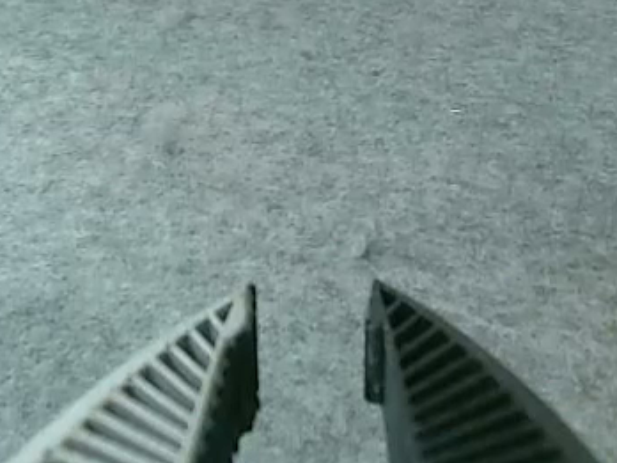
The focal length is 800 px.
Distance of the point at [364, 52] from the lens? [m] 0.448
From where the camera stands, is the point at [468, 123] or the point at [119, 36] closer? point at [468, 123]
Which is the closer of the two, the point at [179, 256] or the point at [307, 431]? point at [307, 431]
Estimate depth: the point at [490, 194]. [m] 0.371
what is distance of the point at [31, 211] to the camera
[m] 0.377
